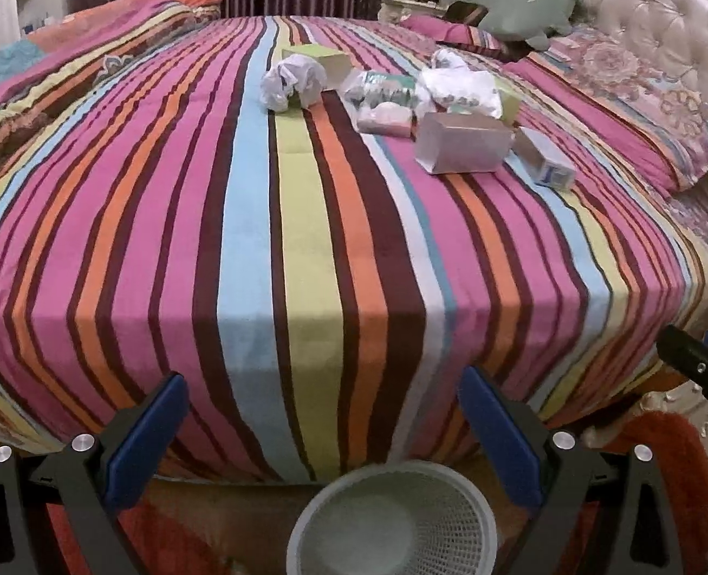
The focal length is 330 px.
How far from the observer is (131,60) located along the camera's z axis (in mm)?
466

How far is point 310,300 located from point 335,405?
0.275ft

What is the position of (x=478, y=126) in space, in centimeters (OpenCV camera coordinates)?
(10.6, -13.2, 24.0)

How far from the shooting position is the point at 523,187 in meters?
0.28

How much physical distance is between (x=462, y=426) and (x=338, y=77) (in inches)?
16.67

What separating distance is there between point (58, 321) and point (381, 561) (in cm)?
50.0

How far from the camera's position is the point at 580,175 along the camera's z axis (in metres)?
0.34

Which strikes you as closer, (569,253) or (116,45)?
(569,253)

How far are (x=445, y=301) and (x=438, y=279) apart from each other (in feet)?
0.05

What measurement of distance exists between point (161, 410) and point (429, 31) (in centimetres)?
136.3

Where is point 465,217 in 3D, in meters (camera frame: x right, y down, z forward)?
(0.082, -0.050, 0.230)

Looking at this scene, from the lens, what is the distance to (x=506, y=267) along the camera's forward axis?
0.21 meters

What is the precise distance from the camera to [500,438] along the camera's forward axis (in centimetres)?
8.1

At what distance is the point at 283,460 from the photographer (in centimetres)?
27.4

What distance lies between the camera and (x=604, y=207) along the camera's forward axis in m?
0.29

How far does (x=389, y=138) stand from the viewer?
29.5cm

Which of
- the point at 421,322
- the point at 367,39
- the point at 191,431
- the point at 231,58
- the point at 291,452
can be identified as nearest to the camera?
the point at 421,322

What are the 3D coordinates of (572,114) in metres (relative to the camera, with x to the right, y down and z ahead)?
(0.549, -0.415, 0.604)

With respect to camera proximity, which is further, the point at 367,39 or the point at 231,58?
the point at 367,39

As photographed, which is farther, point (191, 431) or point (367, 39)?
point (367, 39)

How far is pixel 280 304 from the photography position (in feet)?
0.58

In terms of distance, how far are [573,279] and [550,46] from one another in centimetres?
95.2

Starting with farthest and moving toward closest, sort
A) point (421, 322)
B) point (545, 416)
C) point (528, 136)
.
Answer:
point (545, 416), point (528, 136), point (421, 322)
